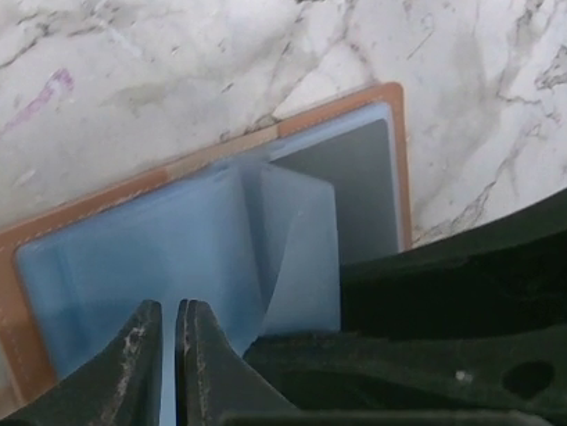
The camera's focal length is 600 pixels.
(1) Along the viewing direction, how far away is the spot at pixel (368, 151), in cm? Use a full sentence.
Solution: The depth of the spot at pixel (368, 151) is 22.3 cm.
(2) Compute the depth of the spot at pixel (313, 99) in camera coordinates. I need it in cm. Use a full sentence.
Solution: In camera coordinates, the spot at pixel (313, 99) has a depth of 20.7 cm.
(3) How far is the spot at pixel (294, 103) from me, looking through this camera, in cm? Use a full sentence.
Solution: The spot at pixel (294, 103) is at a depth of 20.1 cm.
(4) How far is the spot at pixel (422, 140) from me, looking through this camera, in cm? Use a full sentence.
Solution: The spot at pixel (422, 140) sits 24.9 cm from the camera.
